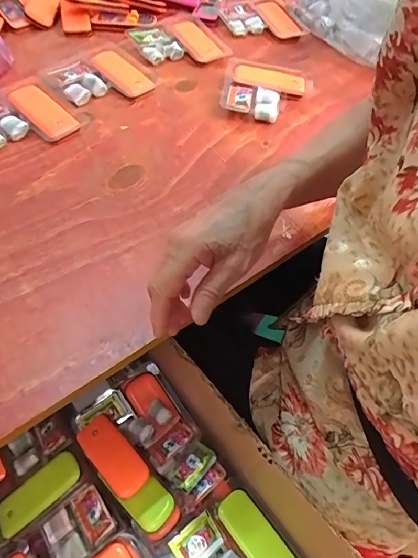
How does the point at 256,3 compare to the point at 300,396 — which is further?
the point at 256,3

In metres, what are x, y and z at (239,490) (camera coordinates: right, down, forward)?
(0.036, 0.251, 0.466)

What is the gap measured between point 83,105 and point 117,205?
18.9cm

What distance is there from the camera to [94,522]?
435mm

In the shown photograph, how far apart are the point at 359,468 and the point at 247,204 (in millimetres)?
244

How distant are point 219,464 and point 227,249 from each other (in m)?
0.310

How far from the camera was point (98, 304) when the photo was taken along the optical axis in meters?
0.367

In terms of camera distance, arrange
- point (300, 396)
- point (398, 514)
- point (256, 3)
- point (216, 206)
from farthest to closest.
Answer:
point (256, 3), point (300, 396), point (398, 514), point (216, 206)

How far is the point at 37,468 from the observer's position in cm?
48.8

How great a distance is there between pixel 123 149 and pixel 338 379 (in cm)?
36.8

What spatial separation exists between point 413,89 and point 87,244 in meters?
0.312

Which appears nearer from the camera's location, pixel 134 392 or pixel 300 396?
pixel 300 396

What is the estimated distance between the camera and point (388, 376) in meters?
0.225

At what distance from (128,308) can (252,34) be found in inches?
21.49

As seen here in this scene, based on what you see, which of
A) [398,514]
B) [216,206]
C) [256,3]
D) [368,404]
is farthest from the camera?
[256,3]

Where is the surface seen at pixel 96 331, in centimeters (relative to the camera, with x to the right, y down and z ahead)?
(-10.1, 4.7, 35.1)

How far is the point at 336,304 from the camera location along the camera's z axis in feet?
0.876

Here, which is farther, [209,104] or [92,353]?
[209,104]

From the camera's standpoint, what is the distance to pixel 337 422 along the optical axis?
35.7 centimetres

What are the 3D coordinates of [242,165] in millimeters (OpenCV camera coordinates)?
(41, -141, 488)

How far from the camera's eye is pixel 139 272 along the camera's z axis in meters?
0.387

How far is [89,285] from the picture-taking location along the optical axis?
37.7cm

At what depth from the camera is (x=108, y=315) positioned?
360mm
